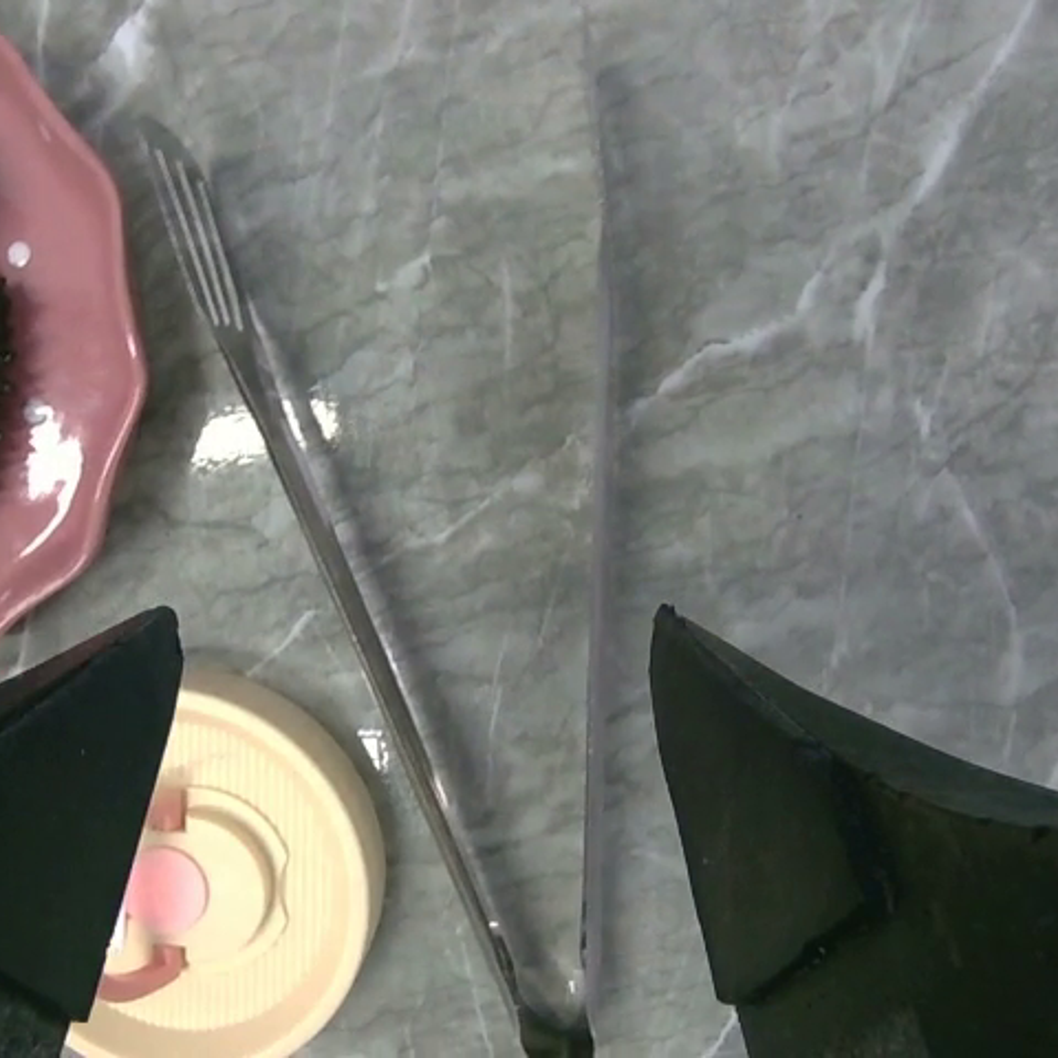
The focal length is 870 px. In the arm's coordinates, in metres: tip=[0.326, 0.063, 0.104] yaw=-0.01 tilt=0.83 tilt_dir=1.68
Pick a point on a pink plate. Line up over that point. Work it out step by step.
Pink plate: at (82, 386)
Spot straight below the gripper: (468, 570)
Gap right in the picture ~ -0.108 m
Gap up in the picture ~ 0.052 m
Picture right, in the arm's axes = (cos(yaw), sin(yaw)) = (cos(-0.01), sin(-0.01)) = (1.000, -0.010)
Picture up, in the arm's axes = (-sin(yaw), cos(yaw)) = (0.010, 1.000)
Move = gap right * picture right + gap up * picture up = -0.108 * (1.000, -0.010) + 0.052 * (0.010, 1.000) = (-0.107, 0.053) m
Goal = tip + move = (0.326, 0.063) + (-0.107, 0.053) = (0.219, 0.116) m
Length of the move = sqrt((-0.107)**2 + 0.053**2) = 0.119 m
Lined up already (within 0.02 m)? 0.119 >= 0.02, so no
